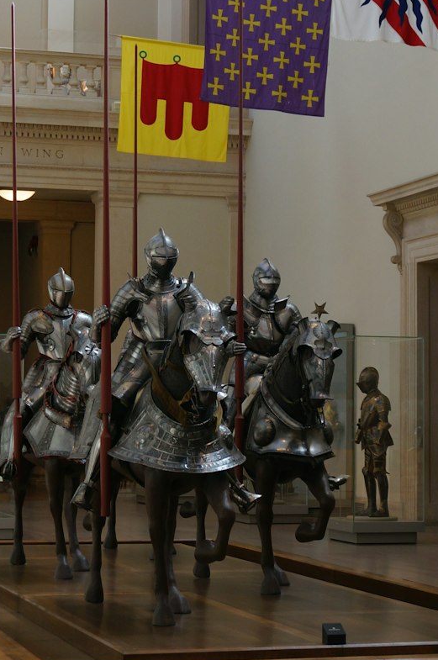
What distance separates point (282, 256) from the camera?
19.2 metres

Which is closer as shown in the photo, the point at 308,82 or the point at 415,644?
the point at 415,644

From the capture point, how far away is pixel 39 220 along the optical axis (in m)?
23.1

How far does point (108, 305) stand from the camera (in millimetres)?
7974

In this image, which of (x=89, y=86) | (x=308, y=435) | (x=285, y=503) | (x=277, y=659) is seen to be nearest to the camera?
(x=277, y=659)

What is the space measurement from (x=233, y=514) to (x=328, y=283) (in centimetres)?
1028

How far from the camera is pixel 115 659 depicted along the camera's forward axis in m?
6.54

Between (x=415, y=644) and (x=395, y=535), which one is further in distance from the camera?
(x=395, y=535)

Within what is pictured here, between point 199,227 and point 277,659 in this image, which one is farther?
point 199,227

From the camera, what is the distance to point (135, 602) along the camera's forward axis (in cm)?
828

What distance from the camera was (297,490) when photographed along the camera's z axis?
15.4 meters

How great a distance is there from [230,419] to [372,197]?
678cm

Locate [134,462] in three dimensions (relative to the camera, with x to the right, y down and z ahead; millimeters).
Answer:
(-434, 684, 7533)

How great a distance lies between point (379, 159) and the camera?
16053 mm

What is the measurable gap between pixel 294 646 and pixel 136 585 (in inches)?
99.1

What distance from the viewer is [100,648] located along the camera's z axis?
6.83 meters

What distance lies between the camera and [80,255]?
23297 millimetres

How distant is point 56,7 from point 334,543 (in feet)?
40.6

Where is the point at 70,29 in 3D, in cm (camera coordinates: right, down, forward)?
(-236, -477, 2285)

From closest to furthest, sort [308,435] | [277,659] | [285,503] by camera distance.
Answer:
[277,659], [308,435], [285,503]

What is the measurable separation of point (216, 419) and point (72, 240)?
1604 centimetres

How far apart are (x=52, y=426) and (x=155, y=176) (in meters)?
9.96

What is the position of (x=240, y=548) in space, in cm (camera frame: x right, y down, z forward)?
(17, 178, 1196)
